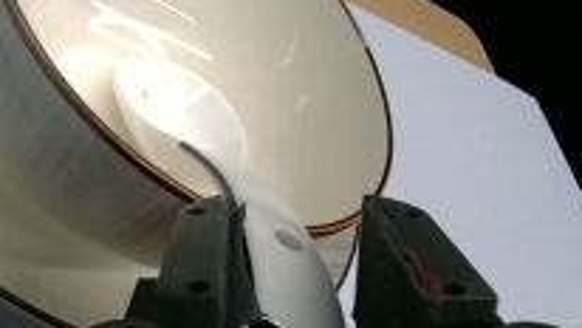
For this image, determine the depth of the surface at (230, 108). Give it in cm. Tell me briefly. Maybe 19.5 centimetres.
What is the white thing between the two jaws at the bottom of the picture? A spoon or ladle
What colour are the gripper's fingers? The gripper's fingers are black.
Which is at a greater distance from the camera, the surface at (541, 151) or the surface at (436, 168)? Answer in a sentence. The surface at (541, 151) is further.
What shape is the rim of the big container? Round, like a circle
Find the depth of the spot at (204, 38). Give it in cm. Tell me briefly. Approximately 19.4 centimetres.
More than 7 centimetres between the camera and the spoon at (289, 275)? yes
